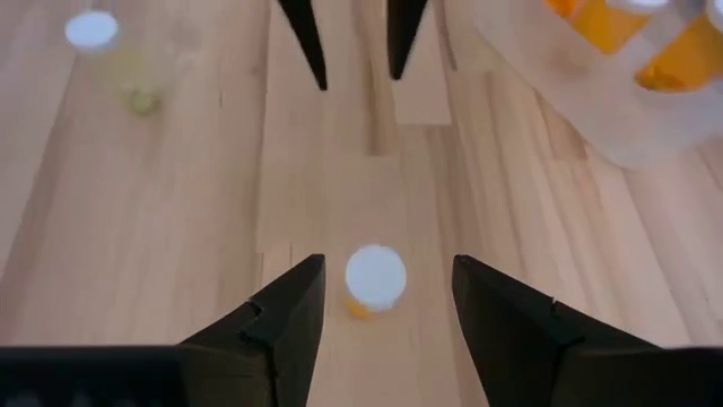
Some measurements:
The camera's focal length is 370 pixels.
Prompt: Which object has the greater depth, the spot at column 572, row 45 or the spot at column 200, row 386?
Response: the spot at column 572, row 45

Prompt: I'd like the distance from the camera to the spot at column 25, row 184. No need to be exact. Spell it out.
Response: nine inches

Prompt: What is the distance between the spot at column 583, row 277 and the spot at column 63, row 96, measured point to point? No need to be exact. Spell it out.
Response: fourteen inches

Prompt: does the spot at column 463, row 248 sit further than 20 inches away from the lens
Response: no

